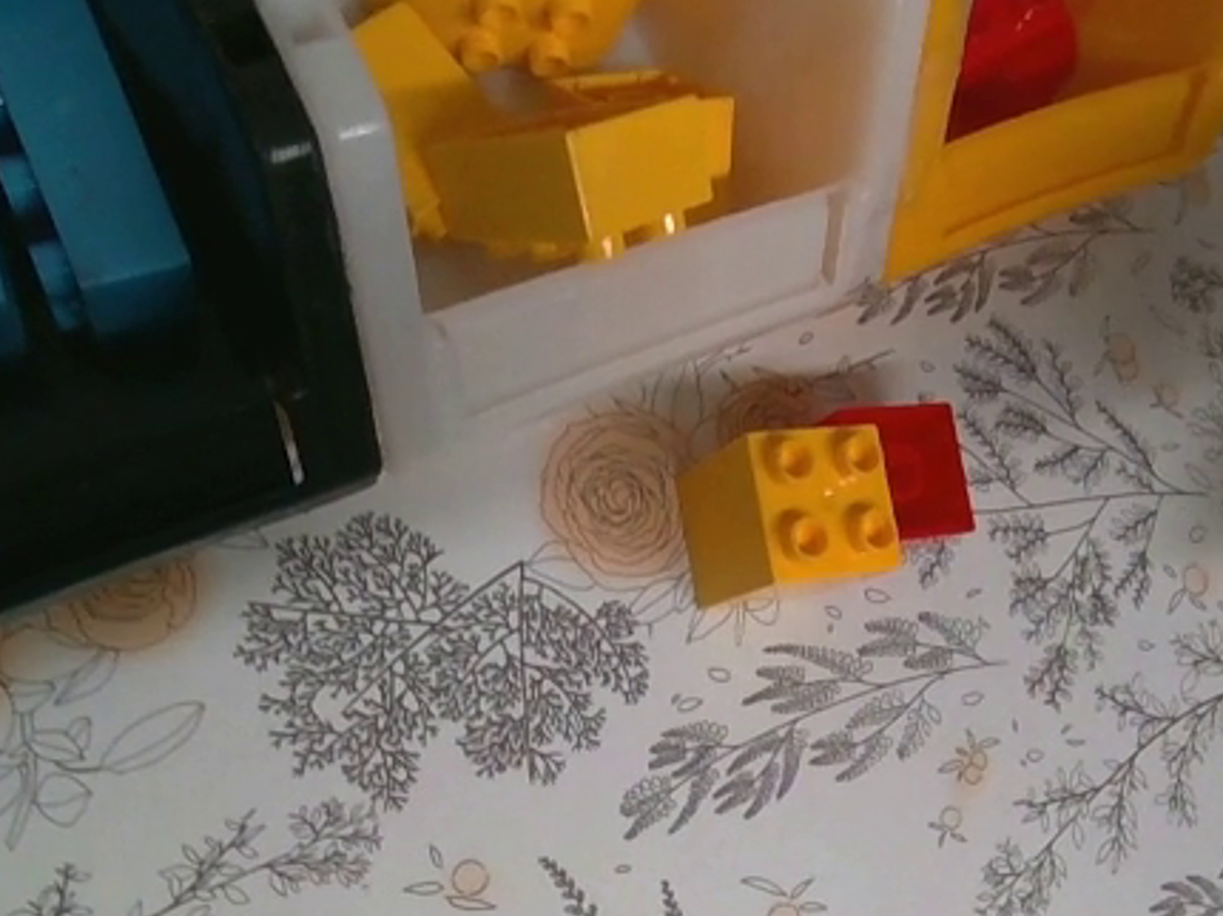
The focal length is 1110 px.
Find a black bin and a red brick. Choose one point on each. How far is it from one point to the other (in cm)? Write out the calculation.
Black bin: pixel (18, 541), depth ≈ 17.4 cm
Red brick: pixel (925, 467), depth ≈ 25.9 cm
Offset in the image plane ≈ 16.6 cm
Depth offset = 25.9 - 17.4 = 8.5 cm
Distance = √(offset in the image plane² + depth offset²) = √(16.6² + 8.5²) = 18.6 cm
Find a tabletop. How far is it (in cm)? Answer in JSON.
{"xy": [590, 871], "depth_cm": 24.0}
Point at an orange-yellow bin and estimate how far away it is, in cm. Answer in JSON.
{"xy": [1070, 157], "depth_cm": 26.8}
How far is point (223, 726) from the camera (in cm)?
21.7
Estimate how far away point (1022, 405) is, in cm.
30.1
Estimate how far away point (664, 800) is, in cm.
24.8
